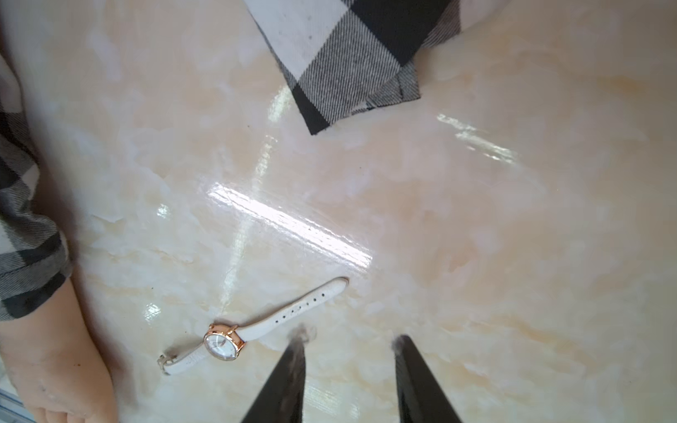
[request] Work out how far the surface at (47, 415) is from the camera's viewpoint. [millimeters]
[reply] 282mm
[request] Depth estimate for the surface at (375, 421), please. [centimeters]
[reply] 23.1cm
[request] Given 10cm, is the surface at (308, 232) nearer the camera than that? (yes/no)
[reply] no
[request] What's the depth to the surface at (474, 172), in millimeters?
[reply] 139mm
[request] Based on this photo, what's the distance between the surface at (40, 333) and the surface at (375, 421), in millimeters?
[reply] 260mm
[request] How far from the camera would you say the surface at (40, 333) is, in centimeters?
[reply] 21.1cm
